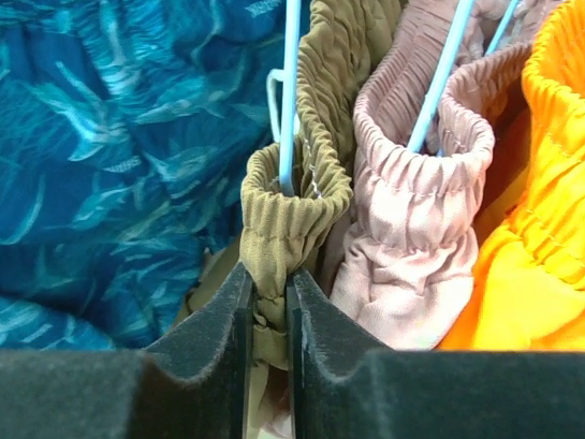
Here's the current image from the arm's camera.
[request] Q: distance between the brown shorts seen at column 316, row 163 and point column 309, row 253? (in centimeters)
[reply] approx. 2.8 cm
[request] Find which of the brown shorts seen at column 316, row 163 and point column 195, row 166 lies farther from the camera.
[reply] point column 195, row 166
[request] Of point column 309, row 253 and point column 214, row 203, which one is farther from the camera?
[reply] point column 214, row 203
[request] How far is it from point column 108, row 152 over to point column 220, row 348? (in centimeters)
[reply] approx. 21.9 cm
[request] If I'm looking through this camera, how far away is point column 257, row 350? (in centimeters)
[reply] approx. 12.8 cm
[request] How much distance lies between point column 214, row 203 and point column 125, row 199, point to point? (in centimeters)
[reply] approx. 10.4 cm
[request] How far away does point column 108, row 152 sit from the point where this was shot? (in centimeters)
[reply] approx. 26.7 cm
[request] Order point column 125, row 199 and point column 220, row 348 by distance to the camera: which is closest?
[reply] point column 220, row 348
